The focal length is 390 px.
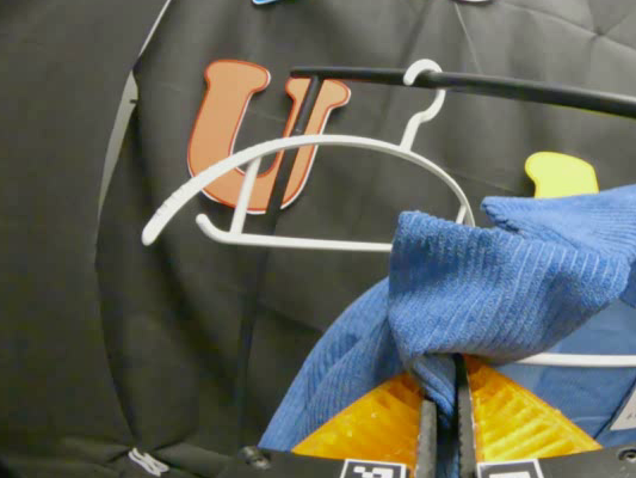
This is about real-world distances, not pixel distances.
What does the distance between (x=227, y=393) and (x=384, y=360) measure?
0.791 m

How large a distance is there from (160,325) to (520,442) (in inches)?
33.34

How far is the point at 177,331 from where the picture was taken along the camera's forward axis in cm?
78.8

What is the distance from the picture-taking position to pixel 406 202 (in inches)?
22.66

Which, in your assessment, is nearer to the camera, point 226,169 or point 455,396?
point 455,396

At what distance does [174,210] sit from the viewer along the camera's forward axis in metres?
0.196

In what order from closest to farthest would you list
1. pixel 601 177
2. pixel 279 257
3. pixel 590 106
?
pixel 590 106
pixel 601 177
pixel 279 257

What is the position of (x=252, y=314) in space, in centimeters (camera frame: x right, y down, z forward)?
(-8.9, 11.0, 48.2)

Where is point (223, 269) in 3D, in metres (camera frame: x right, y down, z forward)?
(-0.182, 0.067, 0.713)

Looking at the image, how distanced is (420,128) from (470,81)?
0.320 m

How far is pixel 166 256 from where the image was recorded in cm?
74.5

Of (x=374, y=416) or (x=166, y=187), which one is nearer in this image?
(x=374, y=416)

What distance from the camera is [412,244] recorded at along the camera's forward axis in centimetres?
12.2

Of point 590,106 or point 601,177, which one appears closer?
point 590,106

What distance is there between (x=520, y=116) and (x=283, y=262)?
0.473 meters

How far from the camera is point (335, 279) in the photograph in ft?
2.065

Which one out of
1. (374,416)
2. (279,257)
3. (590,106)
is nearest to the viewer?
(374,416)

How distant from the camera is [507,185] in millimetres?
516

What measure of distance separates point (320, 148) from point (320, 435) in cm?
55.5

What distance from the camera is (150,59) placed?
0.691 meters

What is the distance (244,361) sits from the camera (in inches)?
19.46

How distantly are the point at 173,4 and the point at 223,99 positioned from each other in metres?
0.320

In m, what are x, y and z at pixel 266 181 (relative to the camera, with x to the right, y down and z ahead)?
(-0.089, -0.106, 0.635)
